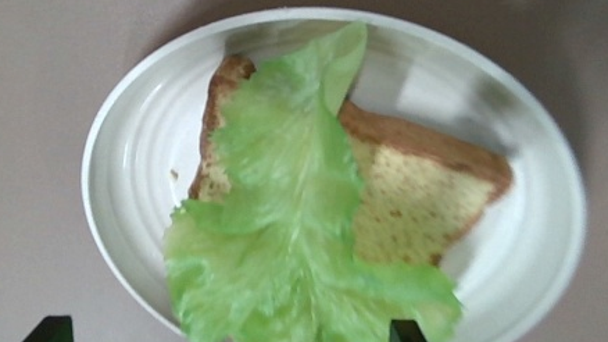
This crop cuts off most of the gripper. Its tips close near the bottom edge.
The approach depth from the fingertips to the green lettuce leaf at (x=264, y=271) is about 5.7 centimeters.
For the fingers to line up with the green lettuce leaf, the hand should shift 0.8 centimeters right.
